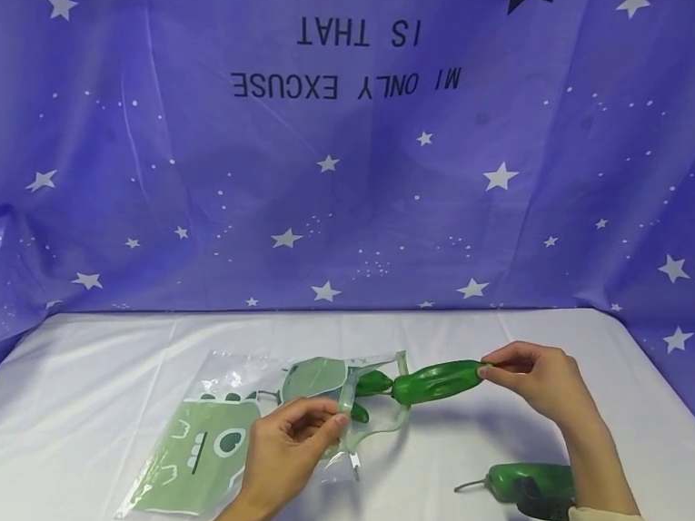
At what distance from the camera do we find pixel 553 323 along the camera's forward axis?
0.744m

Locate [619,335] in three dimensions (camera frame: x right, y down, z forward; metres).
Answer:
(0.453, 0.139, 0.708)

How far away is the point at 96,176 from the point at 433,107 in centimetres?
44.1

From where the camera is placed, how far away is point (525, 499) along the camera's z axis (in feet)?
1.331

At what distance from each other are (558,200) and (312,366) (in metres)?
0.436

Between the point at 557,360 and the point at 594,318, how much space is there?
0.374 m

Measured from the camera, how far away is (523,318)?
0.758 metres

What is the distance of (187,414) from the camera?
22.20 inches

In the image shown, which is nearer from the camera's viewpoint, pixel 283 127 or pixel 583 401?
pixel 583 401

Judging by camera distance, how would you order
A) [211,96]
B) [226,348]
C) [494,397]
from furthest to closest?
[226,348], [494,397], [211,96]

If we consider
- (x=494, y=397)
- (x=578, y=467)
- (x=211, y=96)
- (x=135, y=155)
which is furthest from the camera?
(x=494, y=397)

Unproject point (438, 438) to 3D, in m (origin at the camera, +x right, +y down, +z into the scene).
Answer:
(0.118, 0.257, 0.544)

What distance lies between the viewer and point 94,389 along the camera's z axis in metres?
0.602

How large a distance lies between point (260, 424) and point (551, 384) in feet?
0.944

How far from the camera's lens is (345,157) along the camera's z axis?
0.537 meters

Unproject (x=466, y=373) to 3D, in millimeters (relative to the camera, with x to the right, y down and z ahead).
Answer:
(142, 150, 502)

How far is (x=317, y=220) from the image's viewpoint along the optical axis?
2.001ft

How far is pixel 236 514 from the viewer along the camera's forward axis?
351 mm

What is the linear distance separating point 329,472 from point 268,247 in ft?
1.136

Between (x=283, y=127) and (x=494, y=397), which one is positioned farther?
(x=494, y=397)

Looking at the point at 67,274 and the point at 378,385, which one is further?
the point at 67,274

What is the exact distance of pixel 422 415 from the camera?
0.578 metres

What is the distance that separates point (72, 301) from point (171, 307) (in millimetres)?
168
